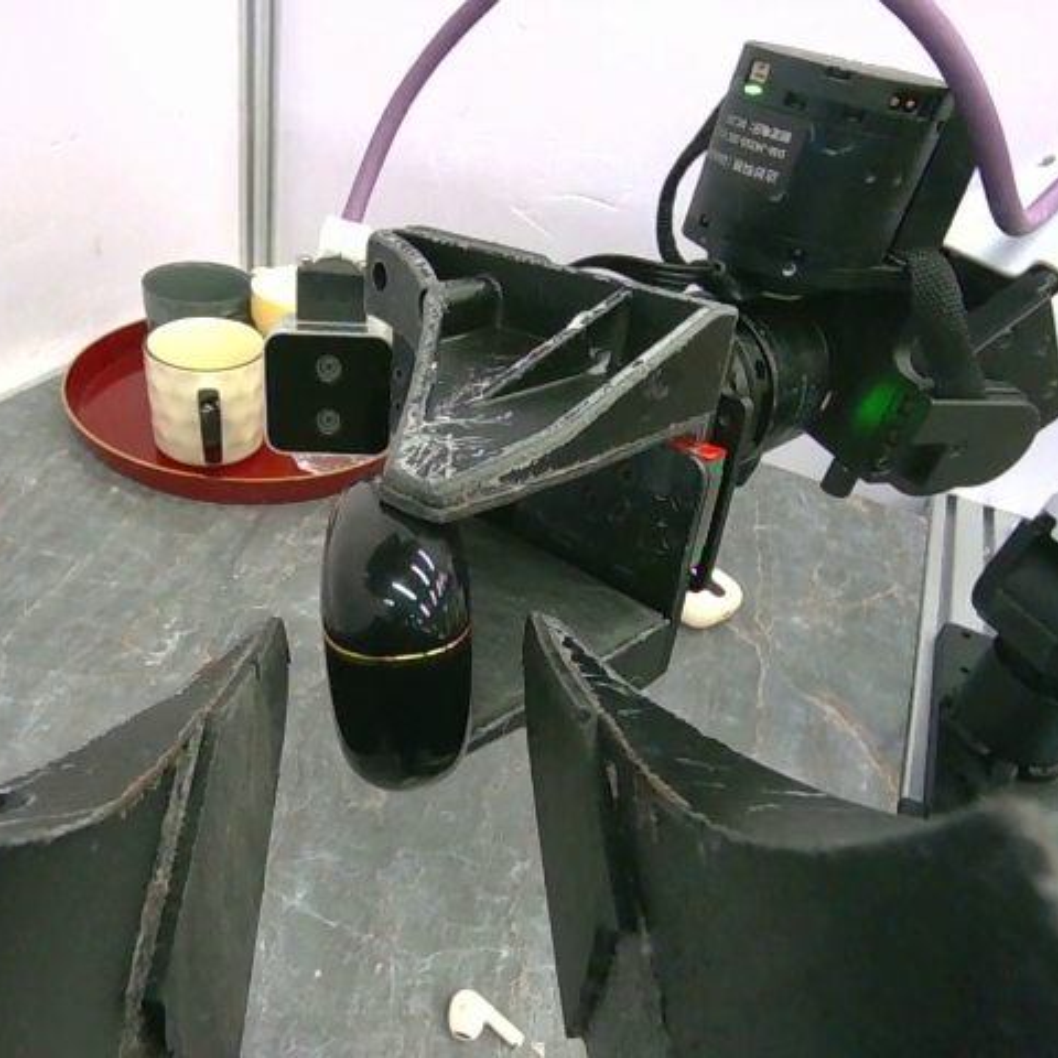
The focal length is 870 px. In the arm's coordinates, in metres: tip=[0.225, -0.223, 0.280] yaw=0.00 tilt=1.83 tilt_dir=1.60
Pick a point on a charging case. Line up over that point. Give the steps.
Charging case: at (395, 640)
Going straight down, the gripper lands at: (406, 640)
Gap right in the image ~ -0.002 m
Gap up in the image ~ -0.018 m
Image right, in the arm's axes = (cos(yaw), sin(yaw)) = (cos(0.00), sin(0.00)) = (1.000, 0.000)
Image up, in the arm's axes = (-sin(yaw), cos(yaw)) = (0.000, 1.000)
Move = gap right * image right + gap up * image up = -0.002 * (1.000, 0.000) + (-0.018) * (0.000, 1.000) = (-0.002, -0.018) m
Target = tip + move = (0.225, -0.223) + (-0.002, -0.018) = (0.223, -0.241) m
Distance to move = sqrt((-0.002)**2 + (-0.018)**2) = 0.018 m
Lined up already (within 0.02 m)? 0.018 < 0.02, so yes
